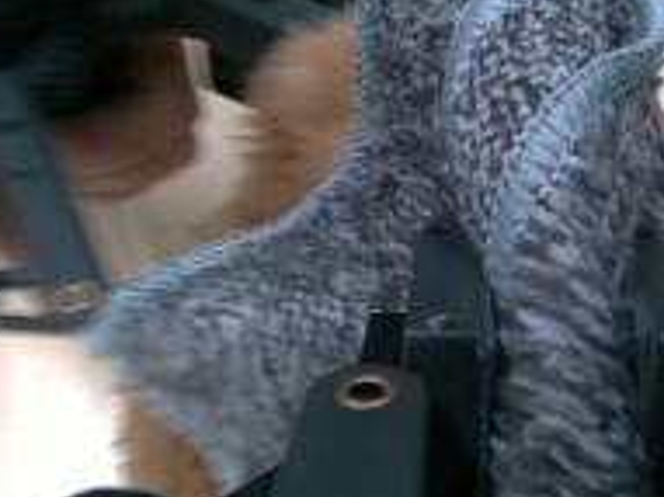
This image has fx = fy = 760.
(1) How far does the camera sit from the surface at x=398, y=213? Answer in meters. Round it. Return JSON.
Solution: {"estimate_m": 0.11}
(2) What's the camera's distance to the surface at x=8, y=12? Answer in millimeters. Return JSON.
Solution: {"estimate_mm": 147}
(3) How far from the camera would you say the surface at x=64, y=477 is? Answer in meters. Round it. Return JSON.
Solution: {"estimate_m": 0.24}
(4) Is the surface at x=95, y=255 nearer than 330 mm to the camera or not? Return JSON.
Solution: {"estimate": true}
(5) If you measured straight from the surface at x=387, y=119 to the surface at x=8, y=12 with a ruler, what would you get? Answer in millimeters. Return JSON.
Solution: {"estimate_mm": 76}
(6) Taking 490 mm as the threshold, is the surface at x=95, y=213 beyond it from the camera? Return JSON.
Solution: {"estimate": false}
